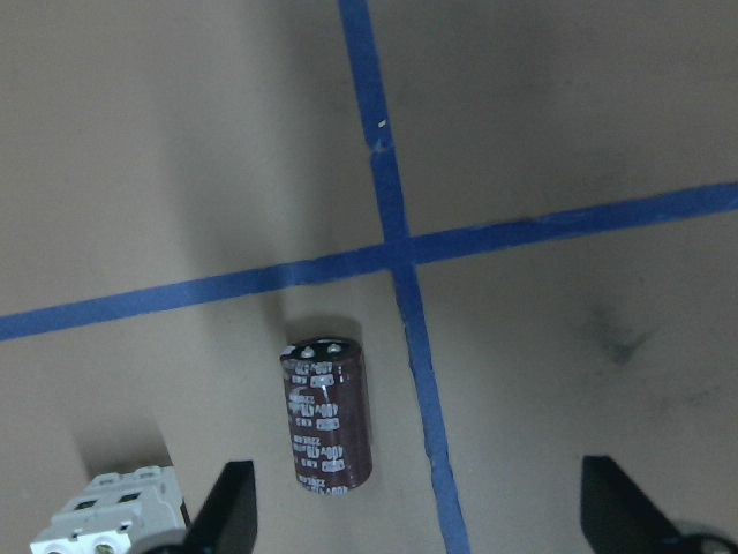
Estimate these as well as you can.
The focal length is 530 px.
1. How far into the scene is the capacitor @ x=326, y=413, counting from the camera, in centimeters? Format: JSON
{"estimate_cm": 18.8}
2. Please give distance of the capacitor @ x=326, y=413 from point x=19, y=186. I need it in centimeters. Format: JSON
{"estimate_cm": 14.3}
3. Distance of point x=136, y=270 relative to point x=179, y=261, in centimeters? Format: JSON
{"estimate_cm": 1.7}
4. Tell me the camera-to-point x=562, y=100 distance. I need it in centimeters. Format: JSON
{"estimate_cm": 19.1}
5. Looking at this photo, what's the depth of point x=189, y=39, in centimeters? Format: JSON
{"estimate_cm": 18.8}
